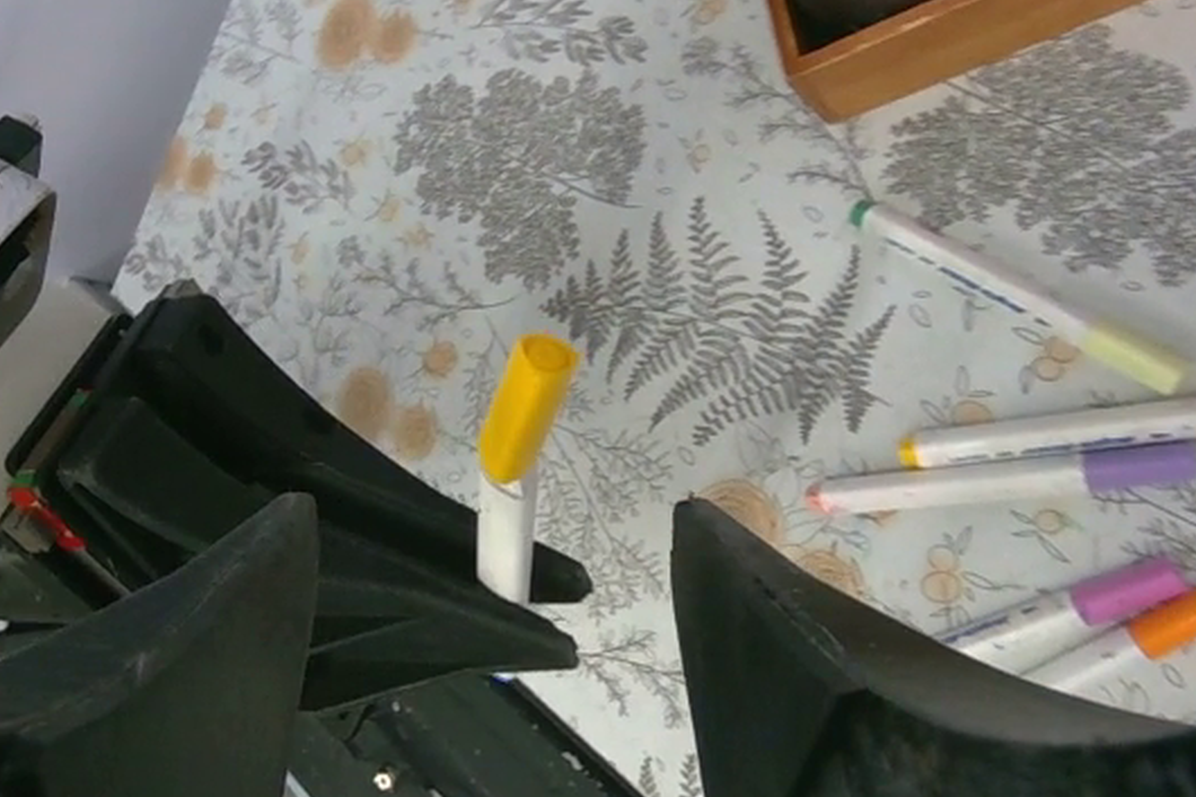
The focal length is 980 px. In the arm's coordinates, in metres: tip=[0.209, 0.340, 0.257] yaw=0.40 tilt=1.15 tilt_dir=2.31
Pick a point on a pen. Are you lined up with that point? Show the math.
Pen: pixel (1138, 355)
Spot straight below the gripper: (921, 536)
Gap right in the image ≈ 0.072 m
Gap up in the image ≈ 0.055 m
Image right, in the arm's axes = (cos(yaw), sin(yaw)) = (cos(0.40), sin(0.40)) = (0.921, 0.389)
Image up, in the arm's axes = (-sin(yaw), cos(yaw)) = (-0.389, 0.921)
Move = gap right × image right + gap up × image up = 0.072 × (0.921, 0.389) + 0.055 × (-0.389, 0.921) = (0.045, 0.079) m
New position = tip + move = (0.209, 0.340) + (0.045, 0.079) = (0.254, 0.419) m
Distance to move = √(0.045² + 0.079²) = 0.091 m
Lined up (within 0.02 m)? 0.091 ≥ 0.02, so no
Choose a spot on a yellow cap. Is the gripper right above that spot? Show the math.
Yellow cap: pixel (533, 389)
Spot straight below the gripper: (921, 536)
Gap right in the image ≈ -0.009 m
Gap up in the image ≈ 0.023 m
Image right, in the arm's axes = (cos(yaw), sin(yaw)) = (cos(0.40), sin(0.40)) = (0.921, 0.389)
Image up, in the arm's axes = (-sin(yaw), cos(yaw)) = (-0.389, 0.921)
Move = gap right × image right + gap up × image up = -0.009 × (0.921, 0.389) + 0.023 × (-0.389, 0.921) = (-0.017, 0.018) m
New position = tip + move = (0.209, 0.340) + (-0.017, 0.018) = (0.192, 0.358) m
Distance to move = √((-0.017)² + 0.018²) = 0.025 m
Lined up (within 0.02 m)? 0.025 ≥ 0.02, so no
